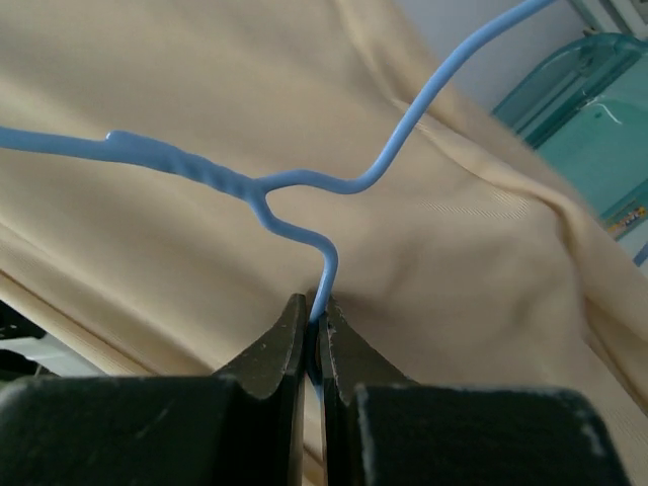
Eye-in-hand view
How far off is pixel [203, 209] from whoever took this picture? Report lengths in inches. Its depth is about 6.2 inches.
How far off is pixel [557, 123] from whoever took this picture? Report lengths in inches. Its depth is about 22.0 inches.
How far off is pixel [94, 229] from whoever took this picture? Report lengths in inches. Its depth is about 5.8 inches.
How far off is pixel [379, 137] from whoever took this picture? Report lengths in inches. Its depth is about 6.7 inches.
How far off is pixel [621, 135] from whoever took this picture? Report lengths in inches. Its depth is about 19.1 inches.
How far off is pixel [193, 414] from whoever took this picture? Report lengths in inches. Its depth is about 1.3 inches.
